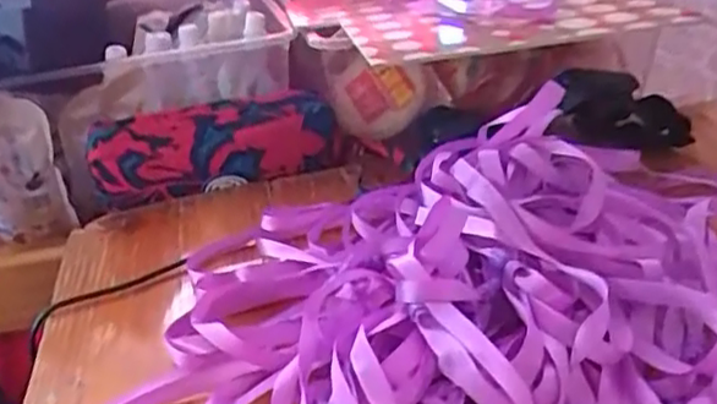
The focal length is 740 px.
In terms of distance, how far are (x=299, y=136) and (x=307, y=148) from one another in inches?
0.44

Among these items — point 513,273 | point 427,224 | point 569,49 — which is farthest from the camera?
point 569,49

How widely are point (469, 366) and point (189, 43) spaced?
41.2 centimetres

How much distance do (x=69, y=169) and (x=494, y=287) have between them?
0.403 metres

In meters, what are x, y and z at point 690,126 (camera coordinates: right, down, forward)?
(0.241, -0.055, 0.536)

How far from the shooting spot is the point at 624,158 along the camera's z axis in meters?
0.470

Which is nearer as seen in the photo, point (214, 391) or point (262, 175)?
point (214, 391)

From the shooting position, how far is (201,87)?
606mm

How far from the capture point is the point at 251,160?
1.831 ft

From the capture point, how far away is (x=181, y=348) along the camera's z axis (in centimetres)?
37.0

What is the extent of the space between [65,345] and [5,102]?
0.729 ft

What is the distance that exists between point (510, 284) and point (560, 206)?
0.270ft

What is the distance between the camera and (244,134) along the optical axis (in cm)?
55.5

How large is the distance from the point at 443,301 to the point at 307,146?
0.273 meters

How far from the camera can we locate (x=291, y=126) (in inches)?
21.93

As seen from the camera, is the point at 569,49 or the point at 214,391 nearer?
the point at 214,391

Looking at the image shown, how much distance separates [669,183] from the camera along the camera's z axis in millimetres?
477

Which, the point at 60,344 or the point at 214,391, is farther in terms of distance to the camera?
the point at 60,344

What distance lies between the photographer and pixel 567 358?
29.5cm

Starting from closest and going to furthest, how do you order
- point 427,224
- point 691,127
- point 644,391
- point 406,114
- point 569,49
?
1. point 644,391
2. point 427,224
3. point 691,127
4. point 569,49
5. point 406,114

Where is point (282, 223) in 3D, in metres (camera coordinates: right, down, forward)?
(-0.048, 0.014, 0.466)

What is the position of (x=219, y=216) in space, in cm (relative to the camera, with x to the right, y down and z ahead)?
(-10.2, 1.0, 54.2)

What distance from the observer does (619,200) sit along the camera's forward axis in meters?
0.393
